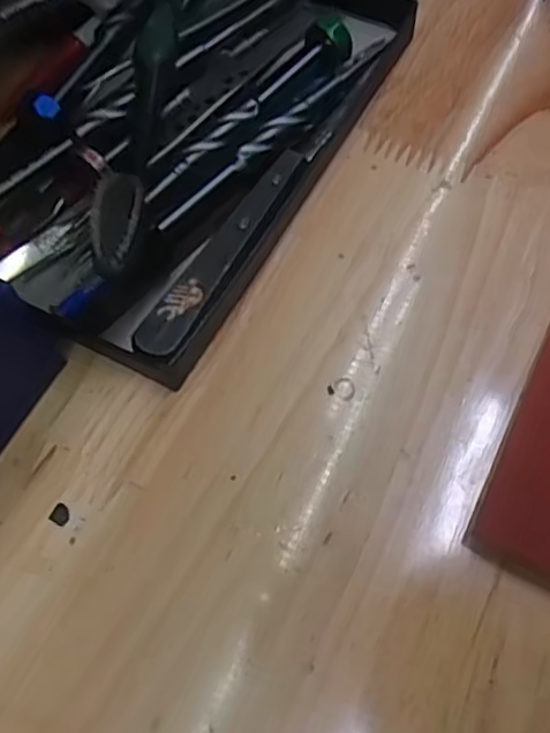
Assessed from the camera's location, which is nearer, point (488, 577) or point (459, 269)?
point (488, 577)

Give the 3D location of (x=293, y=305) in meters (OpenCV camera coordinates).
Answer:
(0.006, -0.019, 0.203)

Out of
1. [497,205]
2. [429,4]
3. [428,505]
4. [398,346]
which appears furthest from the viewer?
[429,4]

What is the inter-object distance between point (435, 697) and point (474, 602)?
25mm

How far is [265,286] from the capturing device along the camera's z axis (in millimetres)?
207

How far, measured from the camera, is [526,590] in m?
0.16

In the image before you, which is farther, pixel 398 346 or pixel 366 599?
pixel 398 346

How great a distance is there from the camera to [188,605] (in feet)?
0.54

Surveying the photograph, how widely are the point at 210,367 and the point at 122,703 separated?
93 mm

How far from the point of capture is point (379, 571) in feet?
0.54

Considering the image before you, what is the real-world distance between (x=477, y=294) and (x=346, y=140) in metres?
0.08

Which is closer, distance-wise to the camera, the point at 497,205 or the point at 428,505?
the point at 428,505

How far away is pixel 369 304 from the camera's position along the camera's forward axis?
20.2 centimetres

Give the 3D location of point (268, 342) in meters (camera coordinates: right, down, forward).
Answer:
(-0.002, -0.007, 0.198)

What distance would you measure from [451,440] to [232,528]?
66 mm

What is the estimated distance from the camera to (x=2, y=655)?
0.16 m

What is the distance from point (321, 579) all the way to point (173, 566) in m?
0.04

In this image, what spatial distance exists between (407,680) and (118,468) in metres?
0.09

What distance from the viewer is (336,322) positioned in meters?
0.20

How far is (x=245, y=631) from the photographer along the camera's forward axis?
160mm

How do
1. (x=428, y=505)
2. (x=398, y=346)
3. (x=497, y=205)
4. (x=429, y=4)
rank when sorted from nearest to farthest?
1. (x=428, y=505)
2. (x=398, y=346)
3. (x=497, y=205)
4. (x=429, y=4)

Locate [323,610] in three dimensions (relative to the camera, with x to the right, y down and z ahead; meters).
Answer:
(0.012, 0.062, 0.162)

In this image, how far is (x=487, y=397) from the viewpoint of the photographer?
7.32 inches
